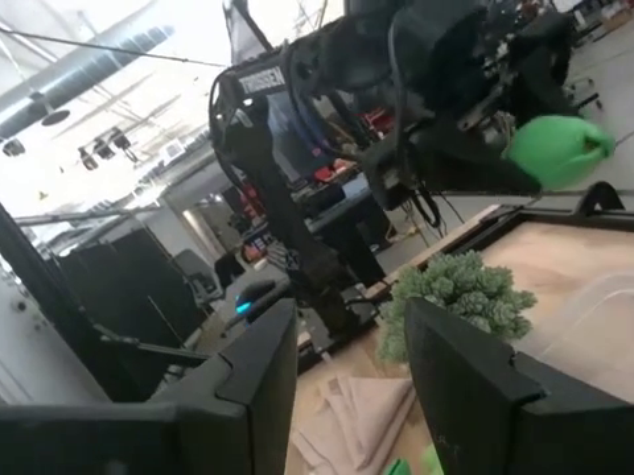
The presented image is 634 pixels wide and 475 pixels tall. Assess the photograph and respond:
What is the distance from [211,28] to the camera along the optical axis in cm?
363.3

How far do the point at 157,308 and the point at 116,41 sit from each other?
2.69m

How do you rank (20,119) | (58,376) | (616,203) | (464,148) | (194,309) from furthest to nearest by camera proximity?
1. (194,309)
2. (58,376)
3. (20,119)
4. (616,203)
5. (464,148)

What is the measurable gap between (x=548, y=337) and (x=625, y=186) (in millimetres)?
2808

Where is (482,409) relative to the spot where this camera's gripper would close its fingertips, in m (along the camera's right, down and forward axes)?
(0.017, 0.008, -0.042)

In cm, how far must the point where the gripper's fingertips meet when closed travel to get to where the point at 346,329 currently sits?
63.6

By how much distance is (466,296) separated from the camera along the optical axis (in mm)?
384

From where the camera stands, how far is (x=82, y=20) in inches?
128.96

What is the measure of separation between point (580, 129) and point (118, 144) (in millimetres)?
4829

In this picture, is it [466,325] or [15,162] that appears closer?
[466,325]

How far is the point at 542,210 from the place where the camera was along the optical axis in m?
0.71

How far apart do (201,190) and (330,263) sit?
169.12 inches

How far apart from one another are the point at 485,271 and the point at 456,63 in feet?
0.60

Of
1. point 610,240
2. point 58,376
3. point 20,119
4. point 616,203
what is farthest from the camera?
point 58,376

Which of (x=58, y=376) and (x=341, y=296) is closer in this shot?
(x=341, y=296)

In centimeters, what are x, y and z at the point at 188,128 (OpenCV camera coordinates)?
(-140.2, -118.5, 464.2)

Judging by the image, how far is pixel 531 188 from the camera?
10.55 inches

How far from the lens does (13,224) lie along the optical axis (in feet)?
2.16

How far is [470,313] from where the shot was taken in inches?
14.82

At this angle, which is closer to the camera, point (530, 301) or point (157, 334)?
point (530, 301)

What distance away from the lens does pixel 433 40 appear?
0.913 feet

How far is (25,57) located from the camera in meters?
3.22

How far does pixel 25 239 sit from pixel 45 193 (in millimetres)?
4172

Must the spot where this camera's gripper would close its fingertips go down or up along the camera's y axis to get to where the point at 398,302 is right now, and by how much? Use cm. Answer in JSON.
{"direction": "down", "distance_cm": 4.6}

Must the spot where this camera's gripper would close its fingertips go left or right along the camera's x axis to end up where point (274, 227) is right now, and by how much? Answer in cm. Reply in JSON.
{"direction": "left", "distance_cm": 7.7}

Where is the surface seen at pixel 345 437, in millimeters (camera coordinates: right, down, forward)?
(31, 220, 468)

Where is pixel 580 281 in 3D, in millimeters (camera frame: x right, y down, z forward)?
(309, 52, 504)
